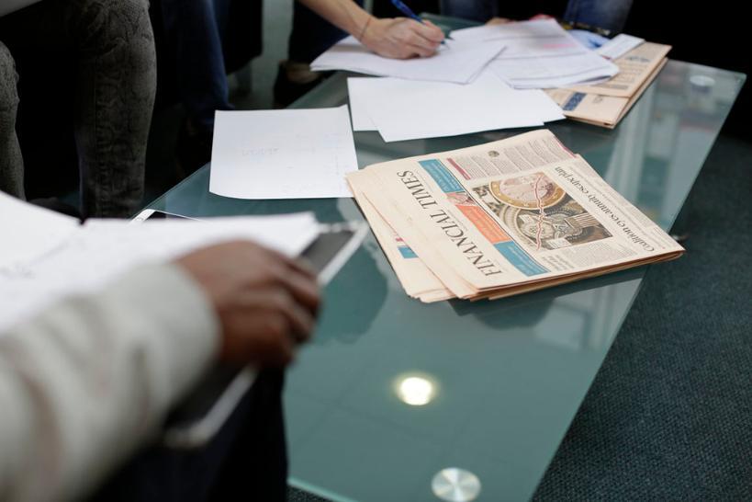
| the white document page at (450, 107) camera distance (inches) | 65.3 |
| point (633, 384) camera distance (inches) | 69.6 |
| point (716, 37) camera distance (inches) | 96.3 |
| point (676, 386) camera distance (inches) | 69.8 |
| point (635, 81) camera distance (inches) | 69.6 |
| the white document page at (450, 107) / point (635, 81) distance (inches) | 11.9 |
